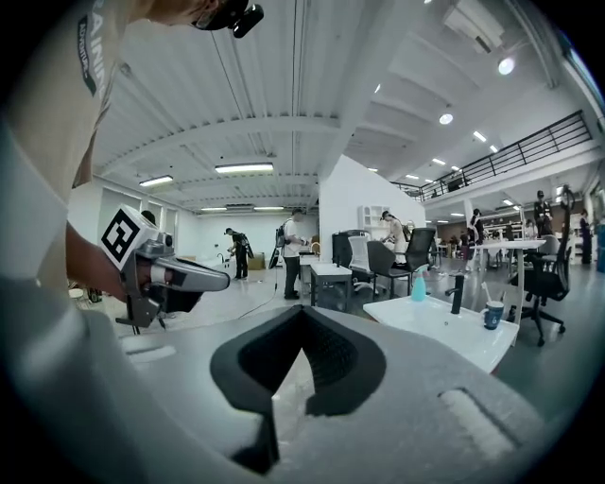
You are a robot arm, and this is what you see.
The scene depth at the point at (313, 115) is 1.61 m.
In this photo, of the point at (284, 199) and the point at (300, 181), the one closer to the camera is the point at (300, 181).
Between the point at (401, 130) and the point at (313, 155), the object deeper in the scene is the point at (401, 130).
From where the picture was taken, the point at (285, 301) is about 2.57 m away.
The point at (371, 286) is at a depth of 2.02 m.
